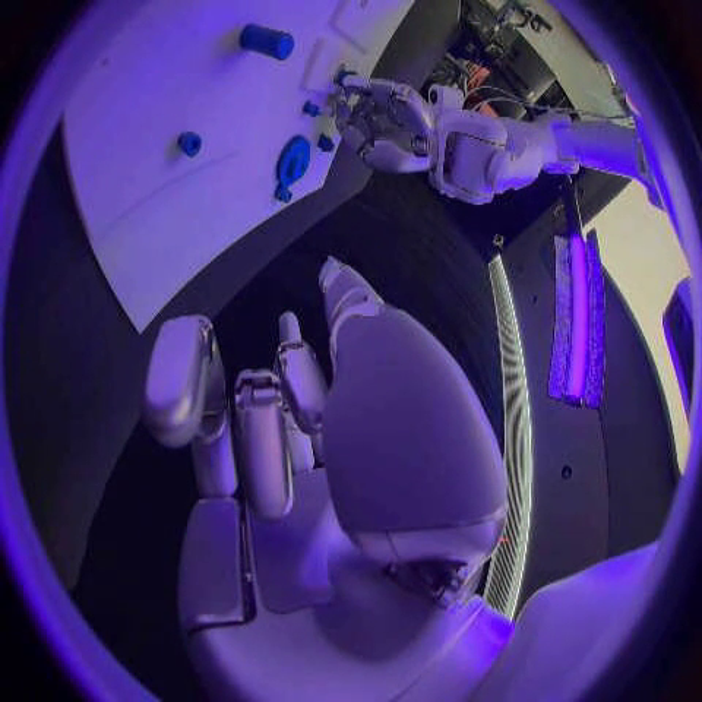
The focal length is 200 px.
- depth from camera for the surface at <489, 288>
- The surface at <489, 288> sits about 188.7 cm away.
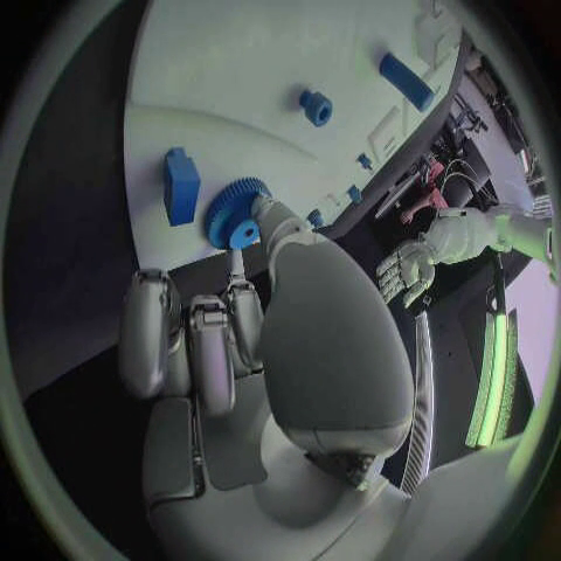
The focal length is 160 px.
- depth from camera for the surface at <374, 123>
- The surface at <374, 123> sits about 12.7 cm away.
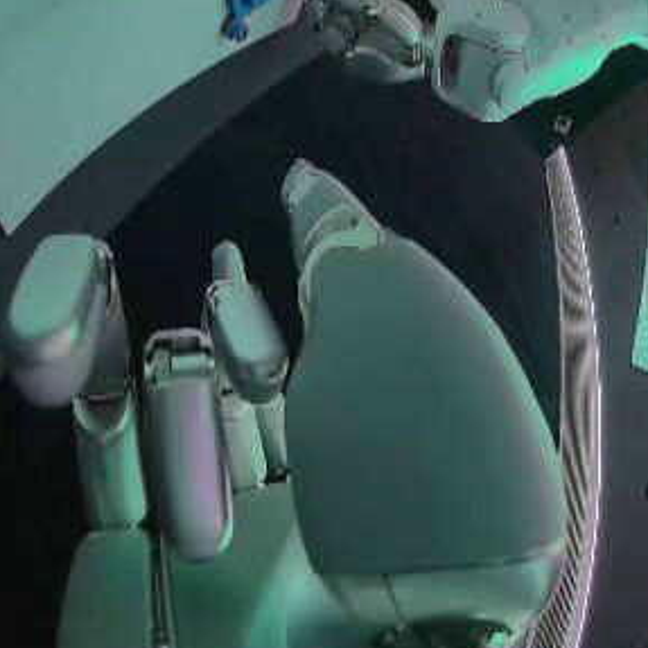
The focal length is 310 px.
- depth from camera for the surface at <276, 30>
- The surface at <276, 30> sits about 32.4 cm away.
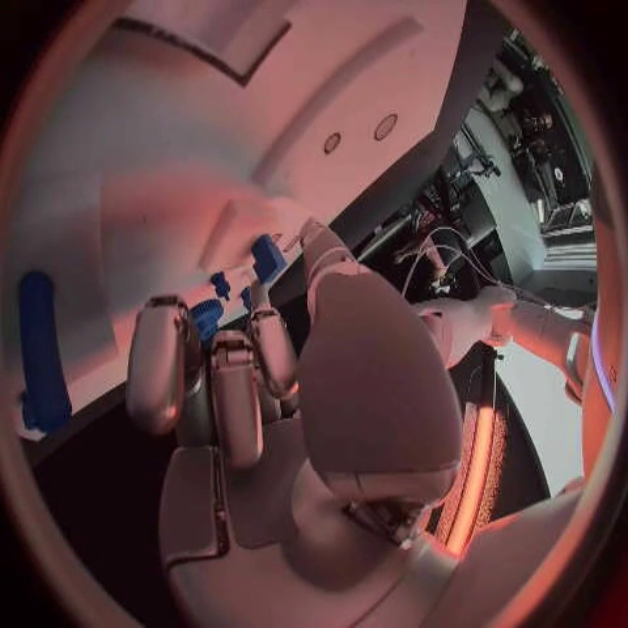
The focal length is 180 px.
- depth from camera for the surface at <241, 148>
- The surface at <241, 148> sits about 6.3 cm away.
